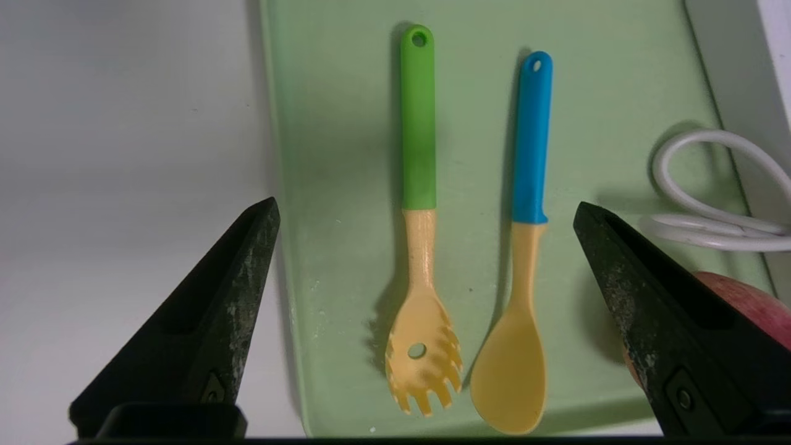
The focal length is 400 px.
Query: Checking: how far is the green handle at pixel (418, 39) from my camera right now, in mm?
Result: It's 169mm away.
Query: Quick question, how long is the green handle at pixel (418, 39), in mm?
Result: I'd put the green handle at pixel (418, 39) at 77mm.
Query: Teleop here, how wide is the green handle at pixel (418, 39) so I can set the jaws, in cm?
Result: Something like 1.4cm.
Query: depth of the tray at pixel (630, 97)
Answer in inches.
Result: I'd estimate 7.6in.
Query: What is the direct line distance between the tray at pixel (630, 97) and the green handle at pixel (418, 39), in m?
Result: That's roughly 0.110m.
